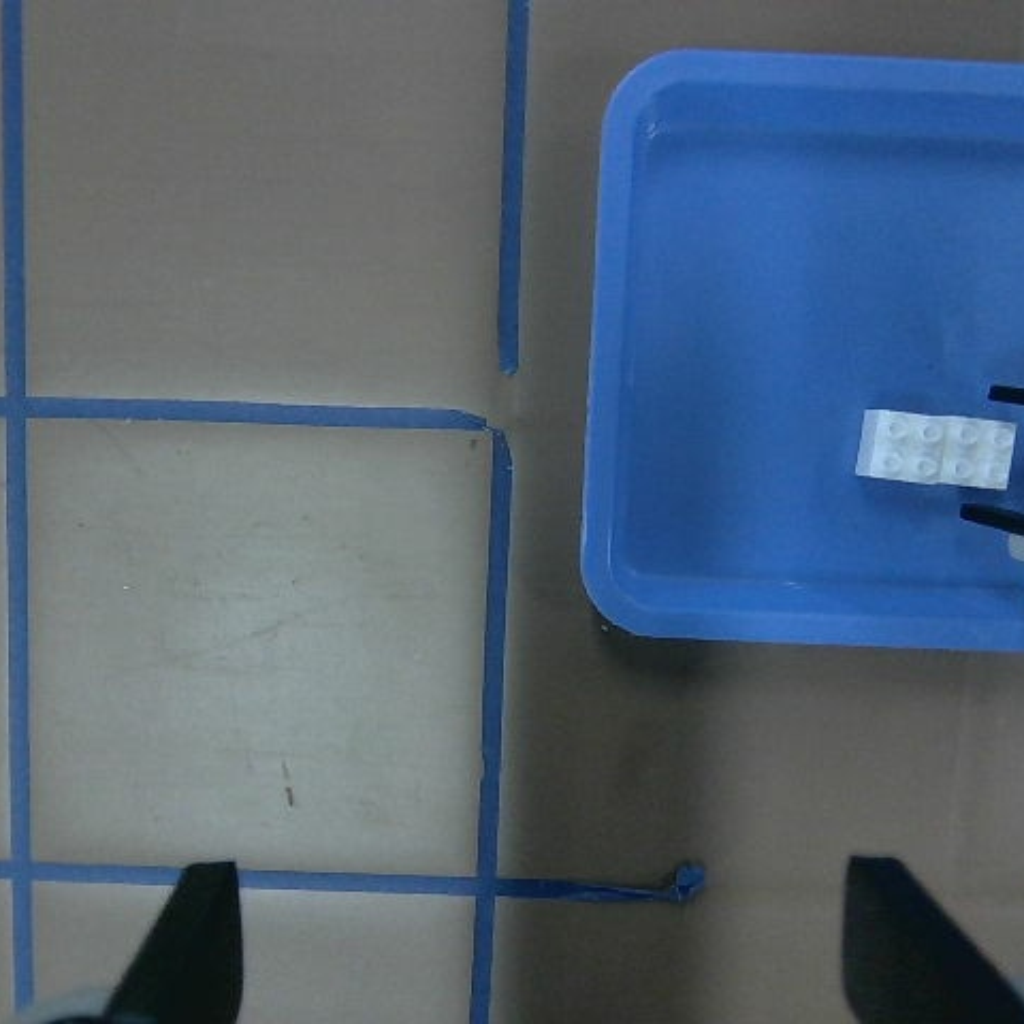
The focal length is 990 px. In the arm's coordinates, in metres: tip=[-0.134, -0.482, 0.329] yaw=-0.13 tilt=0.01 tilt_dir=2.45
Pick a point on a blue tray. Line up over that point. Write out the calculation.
Blue tray: at (841, 235)
Where the gripper would land: (503, 564)
Offset right in the image: about 0.163 m
Offset up in the image: about 0.158 m
Image right, in the arm's axes = (cos(yaw), sin(yaw)) = (cos(-0.13), sin(-0.13)) = (0.992, -0.130)
Image up, in the arm's axes = (-sin(yaw), cos(yaw)) = (0.130, 0.992)
Move = offset right * image right + offset up * image up = 0.163 * (0.992, -0.130) + 0.158 * (0.130, 0.992) = (0.182, 0.136) m
Target = tip + move = (-0.134, -0.482) + (0.182, 0.136) = (0.048, -0.346) m
Length of the move = sqrt(0.182^2 + 0.136^2) = 0.227 m
Lined up already (within 0.02 m)? 0.227 >= 0.02, so no
